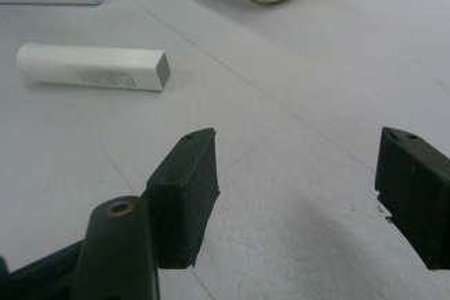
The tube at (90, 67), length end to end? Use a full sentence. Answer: At its longest, the tube at (90, 67) measures roughly 91 mm.
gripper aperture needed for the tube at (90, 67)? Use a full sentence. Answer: The real-world width of the tube at (90, 67) is close to 24 mm.
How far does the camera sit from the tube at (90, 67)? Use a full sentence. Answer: The picture puts the tube at (90, 67) at a depth of 180 mm.
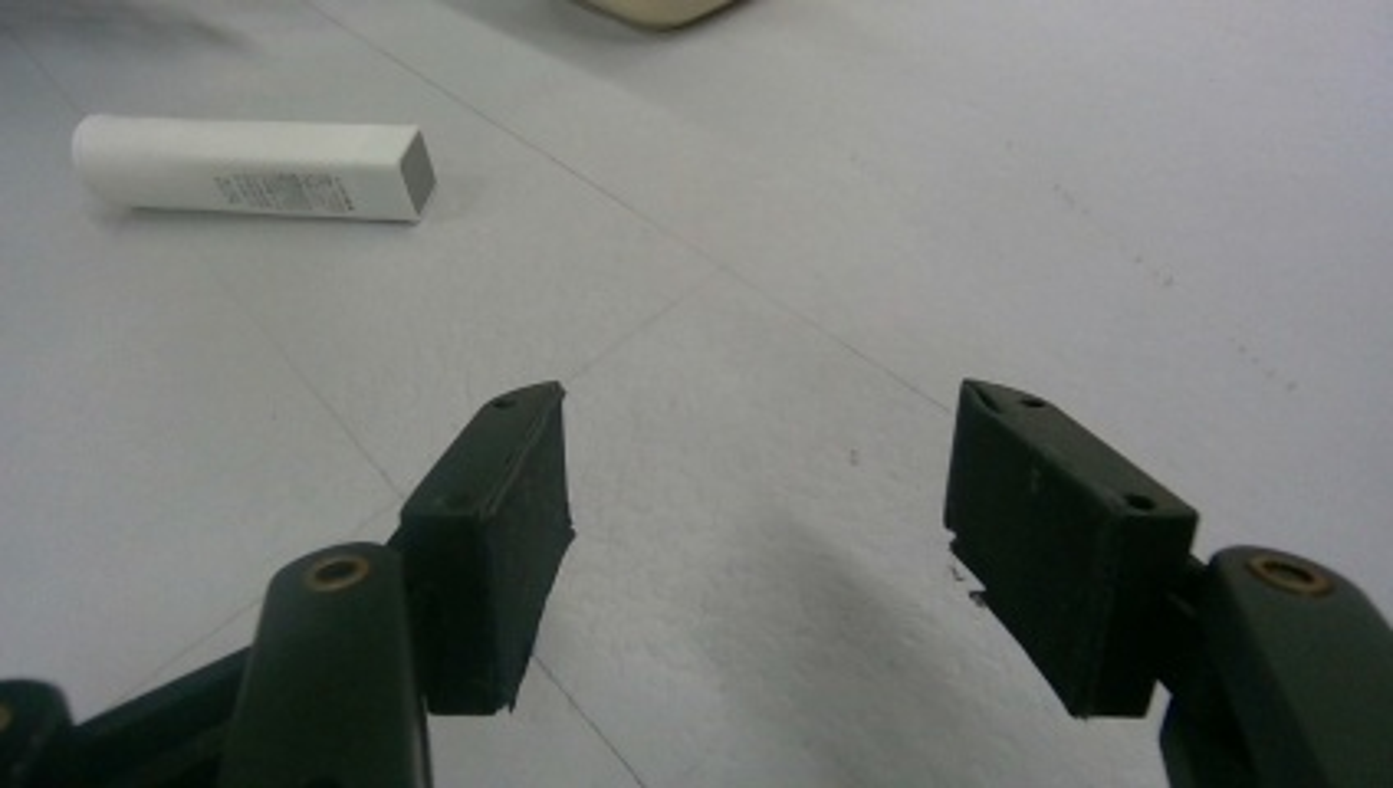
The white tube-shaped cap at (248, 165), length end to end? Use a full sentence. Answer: At its longest, the white tube-shaped cap at (248, 165) measures roughly 91 mm.
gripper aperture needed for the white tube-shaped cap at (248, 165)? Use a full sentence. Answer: The real-world width of the white tube-shaped cap at (248, 165) is close to 24 mm.
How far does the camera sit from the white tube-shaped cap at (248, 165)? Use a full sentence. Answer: The picture puts the white tube-shaped cap at (248, 165) at a depth of 183 mm.
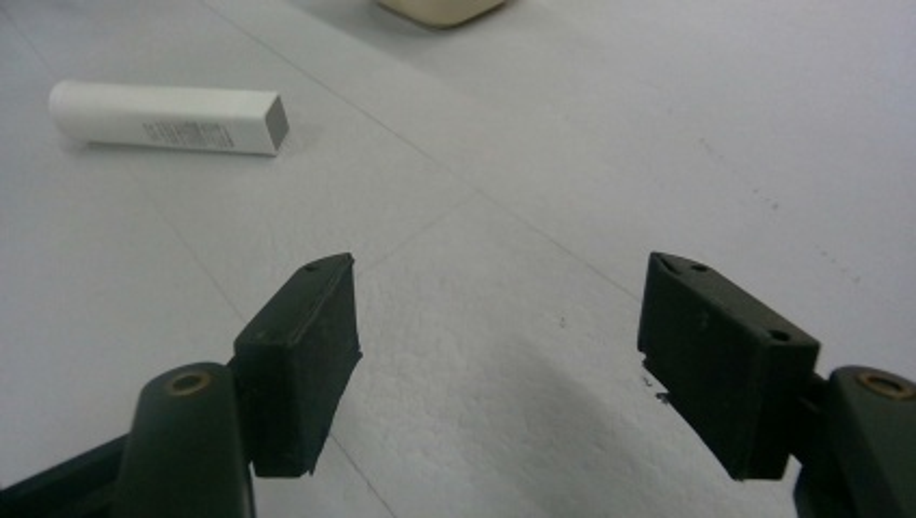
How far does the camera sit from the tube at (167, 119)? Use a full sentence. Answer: The picture puts the tube at (167, 119) at a depth of 182 mm.
